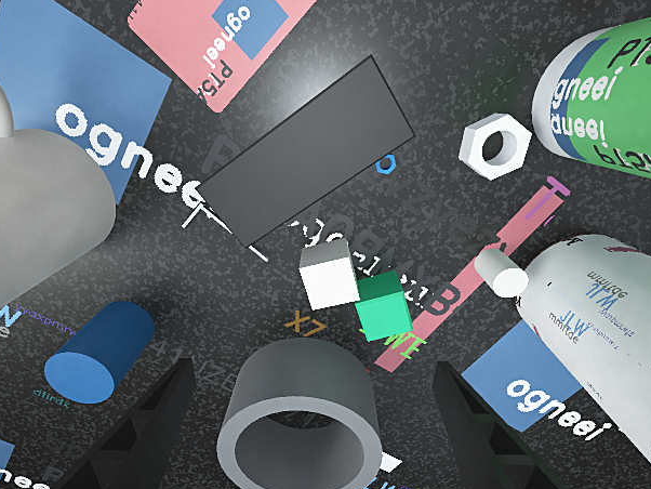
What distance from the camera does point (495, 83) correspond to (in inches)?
6.41

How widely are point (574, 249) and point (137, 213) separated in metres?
0.23

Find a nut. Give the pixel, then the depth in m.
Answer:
(388,168), 0.174 m

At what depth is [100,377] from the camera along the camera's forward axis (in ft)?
0.57

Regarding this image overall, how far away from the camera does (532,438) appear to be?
25.8 cm

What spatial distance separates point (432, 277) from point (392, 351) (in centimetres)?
5.9

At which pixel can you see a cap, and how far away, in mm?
[501, 273], 175 mm

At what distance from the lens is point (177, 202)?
0.609ft

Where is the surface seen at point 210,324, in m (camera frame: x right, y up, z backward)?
(-0.075, -0.052, -0.218)

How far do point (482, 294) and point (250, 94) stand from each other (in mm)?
173

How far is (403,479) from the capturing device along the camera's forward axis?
0.915 feet

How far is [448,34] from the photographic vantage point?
155 mm

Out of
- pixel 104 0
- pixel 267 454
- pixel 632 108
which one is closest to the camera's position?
pixel 632 108

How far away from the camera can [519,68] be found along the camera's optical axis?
160 millimetres

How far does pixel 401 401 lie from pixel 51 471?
0.977ft

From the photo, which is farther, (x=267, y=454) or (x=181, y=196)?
(x=267, y=454)

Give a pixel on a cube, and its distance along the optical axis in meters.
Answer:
(329, 274), 0.174 meters

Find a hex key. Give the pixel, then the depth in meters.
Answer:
[212,215], 0.185 meters

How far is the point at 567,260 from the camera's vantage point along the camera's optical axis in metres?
0.18

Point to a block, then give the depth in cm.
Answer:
[383,306], 18.1 cm

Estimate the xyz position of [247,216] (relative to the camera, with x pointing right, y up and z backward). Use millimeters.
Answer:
(-37, 13, -159)

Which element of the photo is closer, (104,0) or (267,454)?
(104,0)
